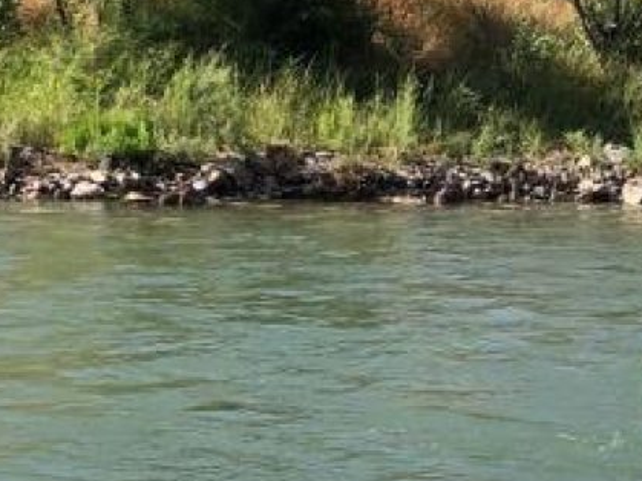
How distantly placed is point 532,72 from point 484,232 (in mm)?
9290

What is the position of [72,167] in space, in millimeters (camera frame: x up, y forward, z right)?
(1037, 27189, -3535)

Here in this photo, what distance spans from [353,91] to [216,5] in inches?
108

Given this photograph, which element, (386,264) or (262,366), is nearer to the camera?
(262,366)

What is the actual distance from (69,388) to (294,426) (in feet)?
6.38

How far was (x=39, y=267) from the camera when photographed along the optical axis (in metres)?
19.2

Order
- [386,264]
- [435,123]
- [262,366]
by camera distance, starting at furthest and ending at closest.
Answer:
[435,123]
[386,264]
[262,366]

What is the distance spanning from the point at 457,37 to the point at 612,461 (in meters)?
22.7

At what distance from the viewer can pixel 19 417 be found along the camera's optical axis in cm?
1238

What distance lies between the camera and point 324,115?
1154 inches

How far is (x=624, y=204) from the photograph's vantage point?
26973 millimetres

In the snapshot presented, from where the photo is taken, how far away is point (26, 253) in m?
20.2

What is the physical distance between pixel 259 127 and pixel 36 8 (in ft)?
19.8

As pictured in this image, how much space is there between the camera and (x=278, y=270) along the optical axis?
63.8ft

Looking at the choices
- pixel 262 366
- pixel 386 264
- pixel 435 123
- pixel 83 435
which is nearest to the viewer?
pixel 83 435

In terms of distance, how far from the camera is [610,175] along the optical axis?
28.1 m

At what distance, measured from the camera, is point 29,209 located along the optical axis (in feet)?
81.3

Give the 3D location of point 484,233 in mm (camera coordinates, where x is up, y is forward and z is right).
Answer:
(89, 22904, 2030)

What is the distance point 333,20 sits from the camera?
31818mm

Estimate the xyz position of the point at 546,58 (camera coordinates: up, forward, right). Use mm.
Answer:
(3175, 32181, 3923)

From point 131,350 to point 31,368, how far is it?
1023 millimetres

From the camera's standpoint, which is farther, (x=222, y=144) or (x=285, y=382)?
(x=222, y=144)

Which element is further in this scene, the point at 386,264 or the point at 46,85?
the point at 46,85
